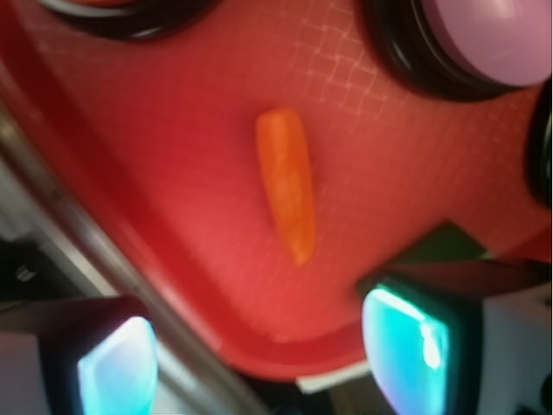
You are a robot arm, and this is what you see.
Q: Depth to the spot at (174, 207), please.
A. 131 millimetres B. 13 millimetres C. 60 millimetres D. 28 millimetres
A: A. 131 millimetres
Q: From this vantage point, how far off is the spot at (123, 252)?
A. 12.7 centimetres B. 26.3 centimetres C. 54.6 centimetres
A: A. 12.7 centimetres
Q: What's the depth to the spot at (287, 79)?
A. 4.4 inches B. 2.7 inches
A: A. 4.4 inches
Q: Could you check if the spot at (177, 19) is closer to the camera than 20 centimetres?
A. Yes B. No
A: A. Yes
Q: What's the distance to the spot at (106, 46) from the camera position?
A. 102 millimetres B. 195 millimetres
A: A. 102 millimetres
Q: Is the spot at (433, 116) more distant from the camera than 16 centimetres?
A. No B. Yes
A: A. No
